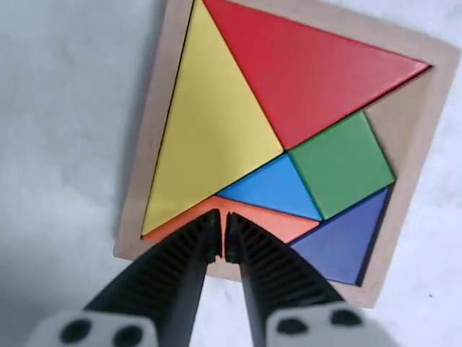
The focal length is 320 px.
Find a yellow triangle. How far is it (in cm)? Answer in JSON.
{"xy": [219, 137], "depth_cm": 13.0}
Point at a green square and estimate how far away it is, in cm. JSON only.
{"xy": [342, 166], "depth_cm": 13.5}
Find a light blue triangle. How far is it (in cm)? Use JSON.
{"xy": [275, 187], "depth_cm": 13.4}
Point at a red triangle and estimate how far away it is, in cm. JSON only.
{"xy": [310, 76], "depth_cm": 12.9}
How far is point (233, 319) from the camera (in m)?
0.153
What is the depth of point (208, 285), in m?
0.149
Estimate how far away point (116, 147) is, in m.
0.137
